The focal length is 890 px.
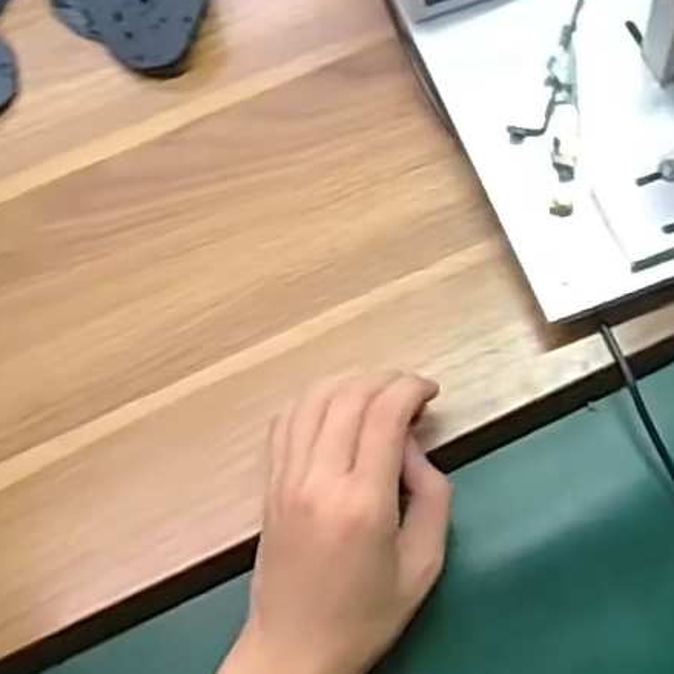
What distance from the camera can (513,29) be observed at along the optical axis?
50.6cm

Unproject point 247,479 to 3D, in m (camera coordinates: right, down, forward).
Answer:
(-0.043, 0.068, 0.451)

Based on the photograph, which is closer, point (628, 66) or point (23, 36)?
point (628, 66)

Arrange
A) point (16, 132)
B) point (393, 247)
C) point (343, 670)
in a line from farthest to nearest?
point (16, 132) > point (393, 247) > point (343, 670)

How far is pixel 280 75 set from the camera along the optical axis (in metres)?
0.552

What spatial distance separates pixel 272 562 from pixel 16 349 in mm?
200

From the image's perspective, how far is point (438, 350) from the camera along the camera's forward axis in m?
0.462

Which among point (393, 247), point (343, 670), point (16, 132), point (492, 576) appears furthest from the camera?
point (16, 132)

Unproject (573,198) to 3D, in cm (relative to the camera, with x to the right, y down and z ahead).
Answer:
(12.4, -7.2, 45.8)

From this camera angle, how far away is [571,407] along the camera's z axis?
0.453m

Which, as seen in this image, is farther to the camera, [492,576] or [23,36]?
[23,36]

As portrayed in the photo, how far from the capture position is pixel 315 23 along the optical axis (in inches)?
22.03

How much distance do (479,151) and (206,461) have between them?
21.8 centimetres

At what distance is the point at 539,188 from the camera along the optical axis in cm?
46.5

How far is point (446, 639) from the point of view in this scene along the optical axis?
0.446 meters

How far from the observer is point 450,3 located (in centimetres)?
52.6

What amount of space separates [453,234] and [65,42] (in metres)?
0.292

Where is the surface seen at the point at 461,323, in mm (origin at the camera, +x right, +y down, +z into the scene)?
(65, -8, 467)

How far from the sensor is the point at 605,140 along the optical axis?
462mm

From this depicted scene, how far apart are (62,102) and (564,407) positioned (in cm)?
36.4

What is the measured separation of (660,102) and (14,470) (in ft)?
1.316

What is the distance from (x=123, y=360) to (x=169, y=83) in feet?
0.605

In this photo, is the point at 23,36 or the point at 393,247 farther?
the point at 23,36
